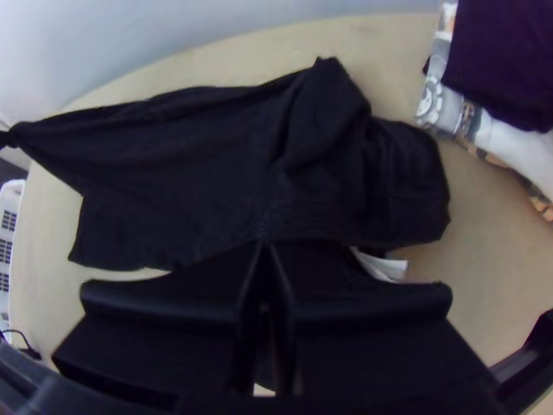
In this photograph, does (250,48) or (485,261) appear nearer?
(485,261)

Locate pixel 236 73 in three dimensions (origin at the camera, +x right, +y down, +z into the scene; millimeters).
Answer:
(-56, -189, 336)

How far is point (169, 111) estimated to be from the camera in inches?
12.49

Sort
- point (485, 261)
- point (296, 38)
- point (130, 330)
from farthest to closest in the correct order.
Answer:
point (296, 38) > point (485, 261) > point (130, 330)

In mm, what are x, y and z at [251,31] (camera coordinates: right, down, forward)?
(-43, -311, 392)

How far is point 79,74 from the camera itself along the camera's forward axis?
1.454ft

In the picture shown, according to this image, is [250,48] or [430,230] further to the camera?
[250,48]

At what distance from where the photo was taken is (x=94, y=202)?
13.70 inches

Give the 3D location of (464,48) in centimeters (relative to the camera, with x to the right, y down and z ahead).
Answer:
(14.8, -11.6, 13.7)

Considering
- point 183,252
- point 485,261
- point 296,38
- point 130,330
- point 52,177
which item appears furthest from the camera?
point 52,177

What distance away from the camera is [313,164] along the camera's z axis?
0.23 m

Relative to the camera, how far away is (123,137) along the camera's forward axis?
0.34 metres

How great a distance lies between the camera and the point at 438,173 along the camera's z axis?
0.21 meters

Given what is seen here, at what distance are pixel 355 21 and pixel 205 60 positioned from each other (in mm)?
246

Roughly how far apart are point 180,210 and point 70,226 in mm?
272

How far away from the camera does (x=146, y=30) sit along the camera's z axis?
14.53 inches

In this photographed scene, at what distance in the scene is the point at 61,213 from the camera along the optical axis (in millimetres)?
392

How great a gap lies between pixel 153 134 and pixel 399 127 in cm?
30.4

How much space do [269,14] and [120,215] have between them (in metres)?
0.40

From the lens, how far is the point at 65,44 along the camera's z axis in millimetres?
348

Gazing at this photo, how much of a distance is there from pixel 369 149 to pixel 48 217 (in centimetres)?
60.4

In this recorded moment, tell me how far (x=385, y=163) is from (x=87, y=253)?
1.376 ft

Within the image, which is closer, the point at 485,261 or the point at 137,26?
the point at 485,261
